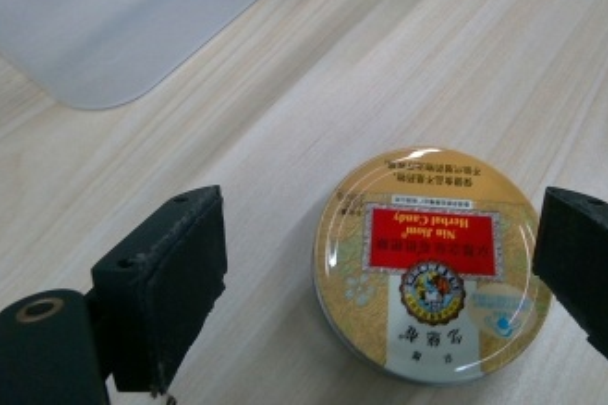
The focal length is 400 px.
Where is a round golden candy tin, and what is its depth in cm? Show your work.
Pixel: (433, 296)
Endpoints: (408, 148), (448, 382)
Apparent size = sqrt((448 - 408)^2 + (382 - 148)^2) = 237 px
Physical size ≈ 6.9 cm
Depth = focal length * physical size / apparent size = 400 * 6.9 / 237 = 11.6 cm
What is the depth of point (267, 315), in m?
0.13
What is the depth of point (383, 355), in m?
0.11
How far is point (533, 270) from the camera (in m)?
0.11
